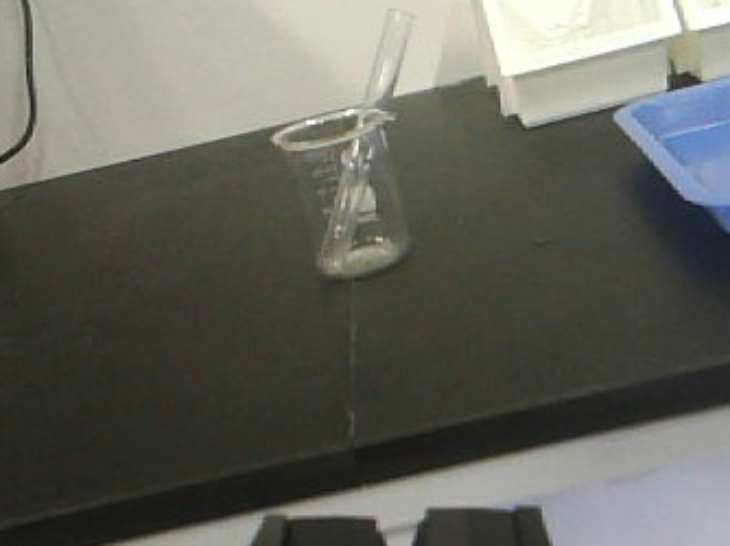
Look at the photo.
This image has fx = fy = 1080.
[INFO] measured depth of pixel (106, 44): 119.6 centimetres
[INFO] distance camera to pixel (652, 505): 96.3 centimetres
[INFO] more distant: pixel (425, 343) or pixel (713, 138): pixel (713, 138)
[INFO] camera-to-pixel (492, 319) distance: 60.6 centimetres
